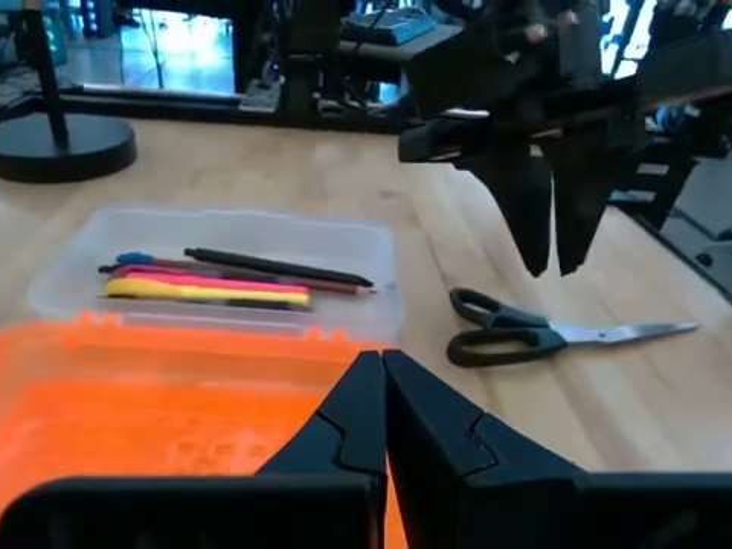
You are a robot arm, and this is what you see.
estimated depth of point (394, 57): 99.1 cm
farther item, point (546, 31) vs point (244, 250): point (244, 250)
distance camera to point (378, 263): 40.8 cm
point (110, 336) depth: 26.8 cm
